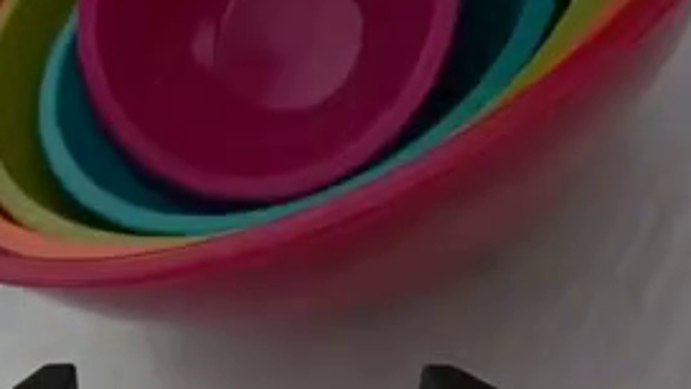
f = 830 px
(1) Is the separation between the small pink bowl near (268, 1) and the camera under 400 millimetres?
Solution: yes
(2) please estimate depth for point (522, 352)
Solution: 245 millimetres
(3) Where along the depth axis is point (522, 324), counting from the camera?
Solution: 250 millimetres
